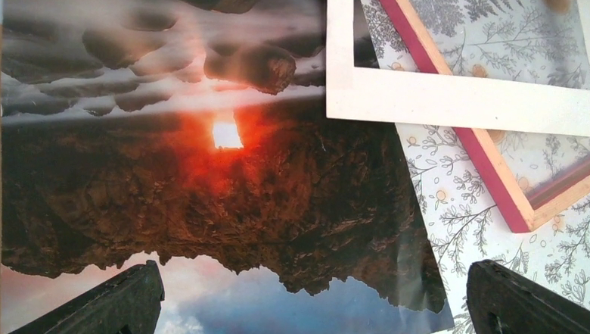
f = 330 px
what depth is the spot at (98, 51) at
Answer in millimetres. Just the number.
258
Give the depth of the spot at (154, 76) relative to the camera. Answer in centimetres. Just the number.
26.2
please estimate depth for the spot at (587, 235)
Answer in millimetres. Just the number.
306
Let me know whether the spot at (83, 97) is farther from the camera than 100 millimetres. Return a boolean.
True
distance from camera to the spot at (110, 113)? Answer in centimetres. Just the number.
24.9
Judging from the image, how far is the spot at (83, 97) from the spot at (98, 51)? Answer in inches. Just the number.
1.6
